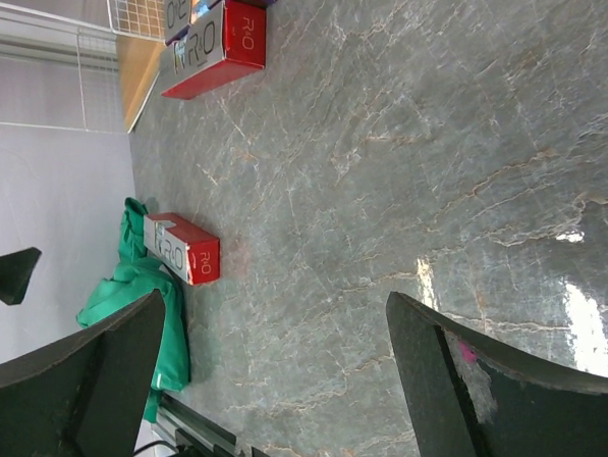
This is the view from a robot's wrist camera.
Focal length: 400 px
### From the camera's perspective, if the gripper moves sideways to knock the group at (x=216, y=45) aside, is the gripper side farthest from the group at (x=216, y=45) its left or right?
right

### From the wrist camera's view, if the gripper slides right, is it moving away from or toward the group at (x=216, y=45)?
away from

